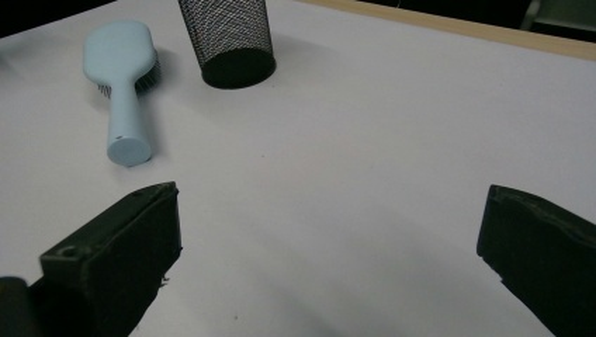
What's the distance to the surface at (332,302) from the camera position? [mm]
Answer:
Maybe 160 mm.
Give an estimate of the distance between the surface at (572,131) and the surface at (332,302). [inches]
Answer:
Best guess: 8.6 in.
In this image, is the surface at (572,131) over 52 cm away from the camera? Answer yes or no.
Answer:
No
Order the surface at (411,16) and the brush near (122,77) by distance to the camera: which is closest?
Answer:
The brush near (122,77) is nearer the lens.
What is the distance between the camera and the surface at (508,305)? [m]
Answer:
I'd estimate 0.150 m.
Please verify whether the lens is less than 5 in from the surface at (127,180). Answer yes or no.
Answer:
No
